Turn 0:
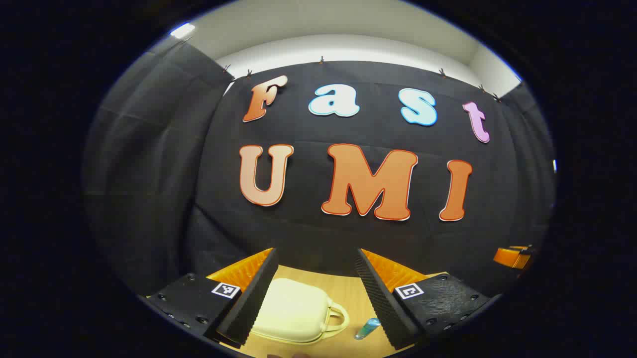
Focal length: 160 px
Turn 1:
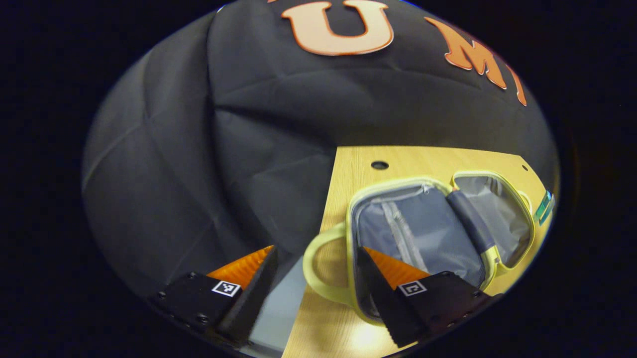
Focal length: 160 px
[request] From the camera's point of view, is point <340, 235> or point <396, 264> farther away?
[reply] Point <340, 235>.
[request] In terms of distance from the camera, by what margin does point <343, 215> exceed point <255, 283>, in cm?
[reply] 18.1 cm.
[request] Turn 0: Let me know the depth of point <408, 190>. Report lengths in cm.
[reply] 60.6 cm.
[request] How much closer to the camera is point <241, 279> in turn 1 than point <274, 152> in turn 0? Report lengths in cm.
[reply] 66.1 cm.
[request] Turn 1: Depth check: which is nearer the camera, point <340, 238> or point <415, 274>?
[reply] Point <415, 274>.
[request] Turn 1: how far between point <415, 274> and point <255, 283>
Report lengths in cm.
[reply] 10.9 cm.
